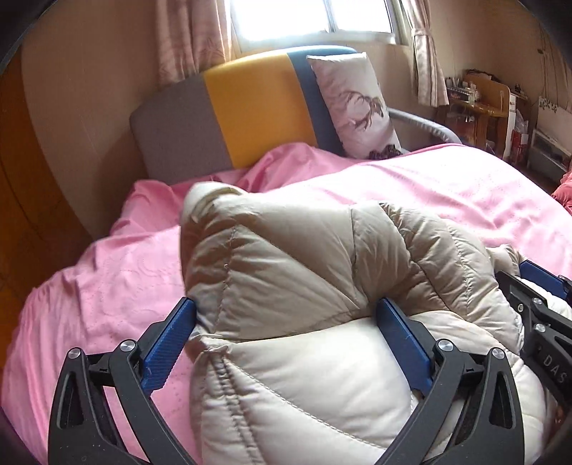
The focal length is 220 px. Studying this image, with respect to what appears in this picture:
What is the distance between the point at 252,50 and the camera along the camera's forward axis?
833 millimetres

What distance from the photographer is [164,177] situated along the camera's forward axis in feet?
2.672

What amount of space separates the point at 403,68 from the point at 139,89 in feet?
5.428

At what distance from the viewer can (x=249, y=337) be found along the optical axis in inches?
3.90

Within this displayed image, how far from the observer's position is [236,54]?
2.584ft

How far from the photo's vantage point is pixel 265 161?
805mm

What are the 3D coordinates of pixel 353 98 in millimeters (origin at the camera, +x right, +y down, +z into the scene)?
(267, -563, 717)

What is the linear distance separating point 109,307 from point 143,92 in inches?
44.22

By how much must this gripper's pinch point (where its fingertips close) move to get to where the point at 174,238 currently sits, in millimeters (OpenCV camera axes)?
(-200, -37, 231)

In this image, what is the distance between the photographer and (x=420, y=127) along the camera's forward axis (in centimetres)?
72.2

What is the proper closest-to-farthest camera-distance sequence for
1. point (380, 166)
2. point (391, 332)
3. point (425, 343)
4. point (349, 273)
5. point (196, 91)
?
1. point (425, 343)
2. point (391, 332)
3. point (349, 273)
4. point (380, 166)
5. point (196, 91)

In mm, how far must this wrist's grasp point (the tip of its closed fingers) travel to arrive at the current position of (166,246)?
297

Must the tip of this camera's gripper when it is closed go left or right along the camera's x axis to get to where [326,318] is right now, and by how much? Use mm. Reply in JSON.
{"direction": "right", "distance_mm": 21}

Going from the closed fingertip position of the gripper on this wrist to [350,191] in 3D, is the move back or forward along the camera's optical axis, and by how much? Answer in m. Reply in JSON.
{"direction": "forward", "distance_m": 0.209}

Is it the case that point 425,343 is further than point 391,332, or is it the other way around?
point 391,332

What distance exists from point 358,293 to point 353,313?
0.037 ft

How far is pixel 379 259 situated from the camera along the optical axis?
4.54 inches

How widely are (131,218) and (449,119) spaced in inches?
82.10

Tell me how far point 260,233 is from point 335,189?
0.883 feet

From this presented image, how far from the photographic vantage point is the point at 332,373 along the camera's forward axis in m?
0.083

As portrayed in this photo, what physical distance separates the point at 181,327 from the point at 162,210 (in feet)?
2.475

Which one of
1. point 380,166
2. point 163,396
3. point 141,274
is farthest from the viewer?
point 380,166

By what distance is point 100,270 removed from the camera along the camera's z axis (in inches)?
13.17

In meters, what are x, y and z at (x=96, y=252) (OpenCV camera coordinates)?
(-0.452, 0.029, 0.382)

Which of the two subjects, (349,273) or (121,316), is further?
(121,316)

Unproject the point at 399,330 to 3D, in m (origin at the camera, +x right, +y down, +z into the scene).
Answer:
(0.052, 0.041, 0.085)

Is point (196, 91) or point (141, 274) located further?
point (196, 91)
